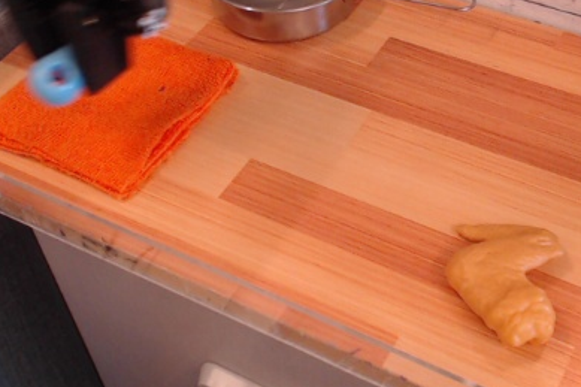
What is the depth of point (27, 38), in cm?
41.7
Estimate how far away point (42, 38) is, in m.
0.420
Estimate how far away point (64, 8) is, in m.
0.387
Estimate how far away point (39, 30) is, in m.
0.417
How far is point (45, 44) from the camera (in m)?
0.423
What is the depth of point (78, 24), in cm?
38.9
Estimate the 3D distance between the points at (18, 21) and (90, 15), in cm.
4.6
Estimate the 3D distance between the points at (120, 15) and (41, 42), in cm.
5.8
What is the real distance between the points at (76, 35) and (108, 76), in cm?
3.3
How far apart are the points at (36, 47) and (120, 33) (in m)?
0.039
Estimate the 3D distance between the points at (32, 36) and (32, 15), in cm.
1.0
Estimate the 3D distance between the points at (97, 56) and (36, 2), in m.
0.041
